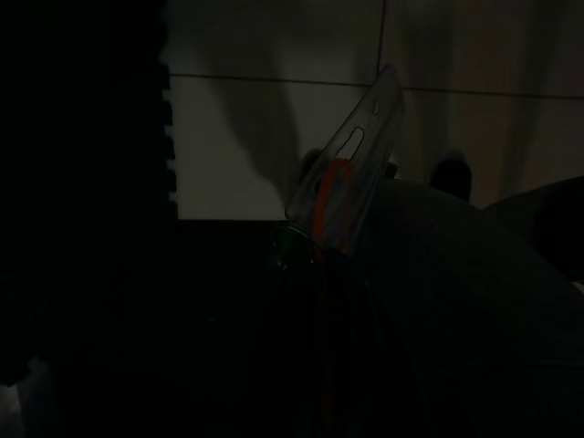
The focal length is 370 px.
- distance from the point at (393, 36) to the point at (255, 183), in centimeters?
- Approximately 30.5 centimeters.
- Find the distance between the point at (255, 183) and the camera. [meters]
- Its depth is about 0.603 meters.
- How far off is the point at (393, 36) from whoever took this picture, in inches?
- Estimated at 21.1 inches.
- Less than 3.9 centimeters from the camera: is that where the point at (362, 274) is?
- no
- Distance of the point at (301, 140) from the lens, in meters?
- It's 0.584 meters away.
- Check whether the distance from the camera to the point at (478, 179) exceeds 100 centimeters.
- no
